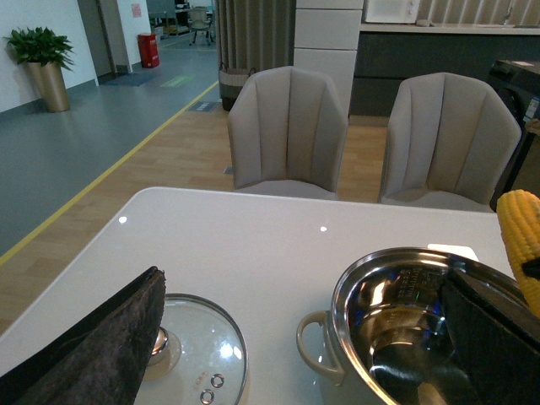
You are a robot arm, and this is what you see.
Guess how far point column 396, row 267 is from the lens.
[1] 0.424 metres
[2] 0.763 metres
[1]
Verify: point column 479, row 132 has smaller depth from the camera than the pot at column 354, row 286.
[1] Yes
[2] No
[2]
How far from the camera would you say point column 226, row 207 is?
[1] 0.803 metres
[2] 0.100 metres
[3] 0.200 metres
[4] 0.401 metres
[1]
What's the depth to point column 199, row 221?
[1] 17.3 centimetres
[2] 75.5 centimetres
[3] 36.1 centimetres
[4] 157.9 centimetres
[2]
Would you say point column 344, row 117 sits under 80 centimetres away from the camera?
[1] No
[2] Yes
[1]
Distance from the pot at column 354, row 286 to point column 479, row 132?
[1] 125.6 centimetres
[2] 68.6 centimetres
[1]
